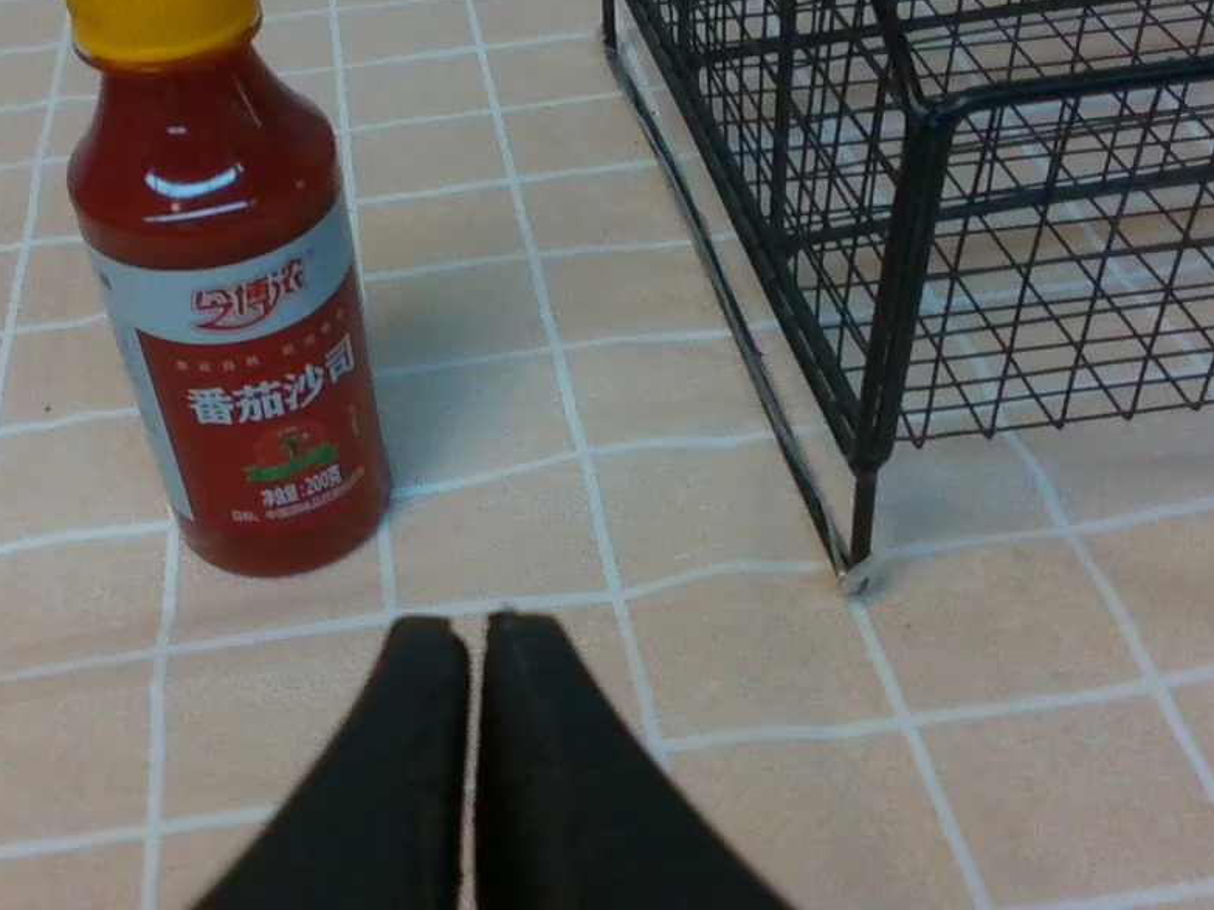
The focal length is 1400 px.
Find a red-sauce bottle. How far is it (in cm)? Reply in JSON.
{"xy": [200, 175], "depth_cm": 24.1}
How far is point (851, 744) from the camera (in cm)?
27.3
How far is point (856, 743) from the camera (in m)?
0.273
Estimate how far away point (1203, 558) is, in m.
0.300
